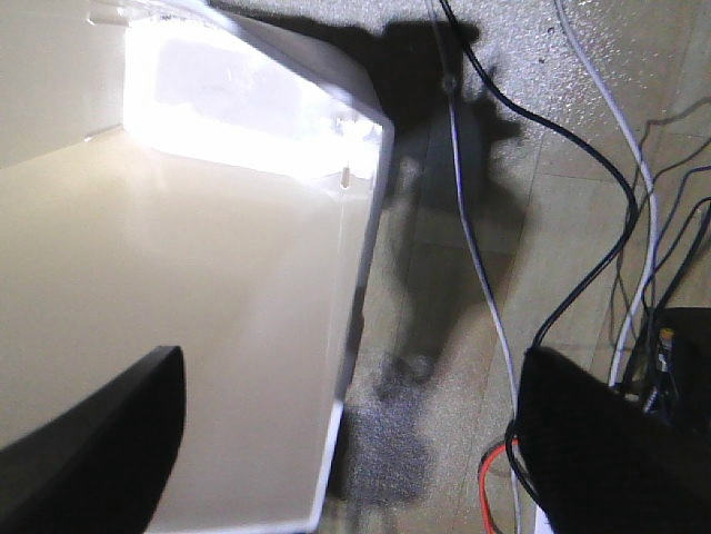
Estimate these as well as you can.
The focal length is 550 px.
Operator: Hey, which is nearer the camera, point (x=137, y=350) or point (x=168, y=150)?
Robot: point (x=137, y=350)
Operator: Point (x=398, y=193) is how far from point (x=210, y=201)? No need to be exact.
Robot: around 22 cm
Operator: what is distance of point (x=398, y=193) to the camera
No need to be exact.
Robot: around 64 cm
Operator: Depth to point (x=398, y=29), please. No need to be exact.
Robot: around 59 cm
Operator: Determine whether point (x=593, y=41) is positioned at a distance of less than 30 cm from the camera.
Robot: no
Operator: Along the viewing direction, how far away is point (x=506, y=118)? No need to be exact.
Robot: around 61 cm
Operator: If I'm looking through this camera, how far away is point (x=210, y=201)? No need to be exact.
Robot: around 53 cm
